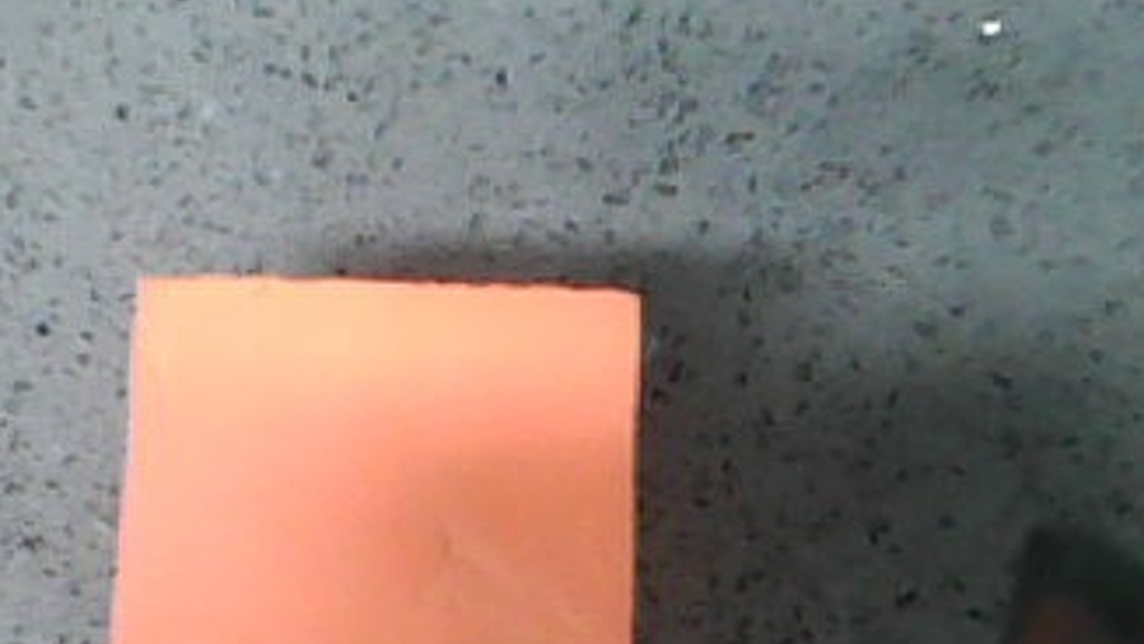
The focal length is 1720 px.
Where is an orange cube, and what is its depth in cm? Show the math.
Position in the image: (372, 600)
Endpoints: (121, 556), (631, 575)
Size in the image = √((631 − 121)² + (575 − 556)²) = 510 px
Real size ≈ 5.7 cm
Distance = focal length × real size / size in the image = 1720 × 5.7 / 510 = 19.2 cm
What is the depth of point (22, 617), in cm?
25.1
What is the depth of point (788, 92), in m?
0.28
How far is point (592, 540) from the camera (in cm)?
19.5
